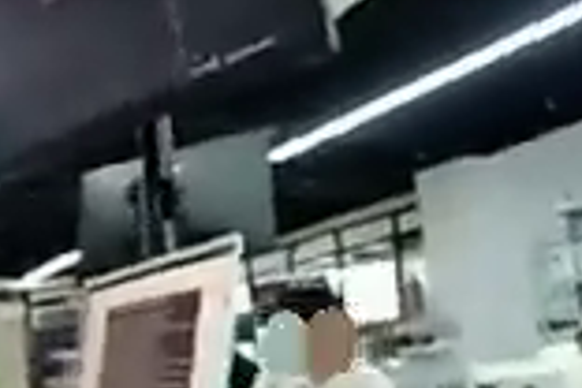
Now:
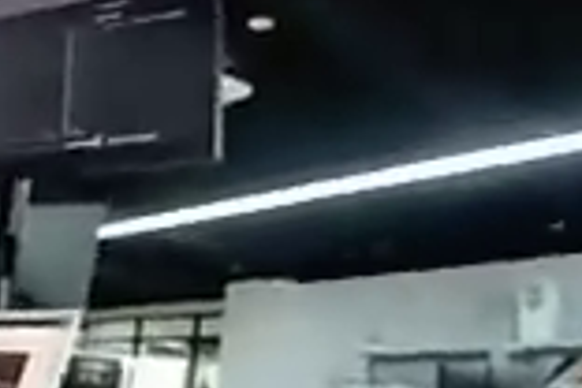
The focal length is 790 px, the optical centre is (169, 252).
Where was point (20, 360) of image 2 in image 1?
[194, 297]
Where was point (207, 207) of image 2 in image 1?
[375, 102]
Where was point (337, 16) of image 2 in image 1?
out of view
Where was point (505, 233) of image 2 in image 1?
out of view
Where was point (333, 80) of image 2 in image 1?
out of view
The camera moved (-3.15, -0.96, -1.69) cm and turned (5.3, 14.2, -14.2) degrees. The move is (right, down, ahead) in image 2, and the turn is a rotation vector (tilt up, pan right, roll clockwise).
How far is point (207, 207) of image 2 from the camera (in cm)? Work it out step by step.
Match in image 1: (375, 102)
Lens distortion: too large to triangulate
Estimated depth ≈ 496.9 cm
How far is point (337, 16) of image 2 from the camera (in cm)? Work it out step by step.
Match in image 1: out of view, so can't triangulate
Estimated depth ≈ 326.0 cm
